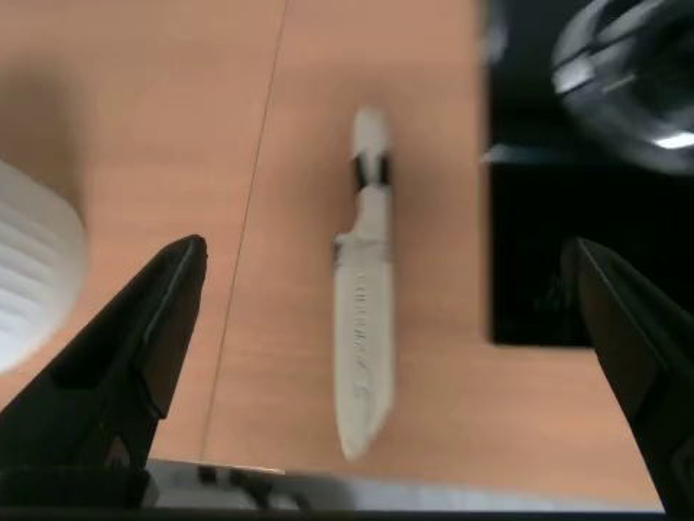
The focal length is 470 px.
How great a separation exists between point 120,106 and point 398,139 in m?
0.273

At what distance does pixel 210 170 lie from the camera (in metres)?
0.413

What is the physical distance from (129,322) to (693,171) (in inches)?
16.08

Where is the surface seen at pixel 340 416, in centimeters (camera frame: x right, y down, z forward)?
(-0.4, 10.4, 31.6)

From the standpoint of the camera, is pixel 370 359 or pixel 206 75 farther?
pixel 206 75

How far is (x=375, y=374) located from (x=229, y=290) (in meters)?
0.133

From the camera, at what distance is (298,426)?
32.6cm

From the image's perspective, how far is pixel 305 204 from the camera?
0.387m

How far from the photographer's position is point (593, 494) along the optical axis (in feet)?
0.955

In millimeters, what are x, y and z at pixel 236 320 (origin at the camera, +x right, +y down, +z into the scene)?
(-84, 45, 359)

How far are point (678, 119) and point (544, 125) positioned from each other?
100 mm

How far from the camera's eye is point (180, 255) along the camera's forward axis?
112 mm

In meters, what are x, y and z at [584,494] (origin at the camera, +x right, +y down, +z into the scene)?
(0.150, 0.147, 0.292)

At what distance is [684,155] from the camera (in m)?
0.356

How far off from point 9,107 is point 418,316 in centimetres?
46.0

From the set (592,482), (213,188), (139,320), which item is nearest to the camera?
(139,320)

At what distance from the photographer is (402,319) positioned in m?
0.343

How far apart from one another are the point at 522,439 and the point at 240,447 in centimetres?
19.0

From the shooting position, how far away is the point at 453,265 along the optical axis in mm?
352

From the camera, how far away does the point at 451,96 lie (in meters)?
0.407

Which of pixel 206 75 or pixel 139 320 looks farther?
pixel 206 75

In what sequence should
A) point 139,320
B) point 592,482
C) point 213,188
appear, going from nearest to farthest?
point 139,320, point 592,482, point 213,188

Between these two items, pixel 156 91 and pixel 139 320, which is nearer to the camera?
pixel 139 320
